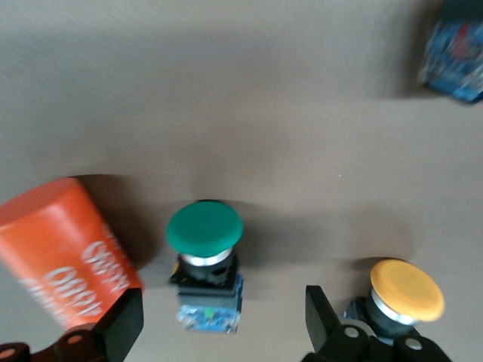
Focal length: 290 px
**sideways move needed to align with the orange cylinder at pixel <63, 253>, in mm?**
76 mm to the left

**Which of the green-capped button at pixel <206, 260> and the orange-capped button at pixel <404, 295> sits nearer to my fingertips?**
the green-capped button

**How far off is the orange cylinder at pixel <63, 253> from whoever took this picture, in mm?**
139 mm

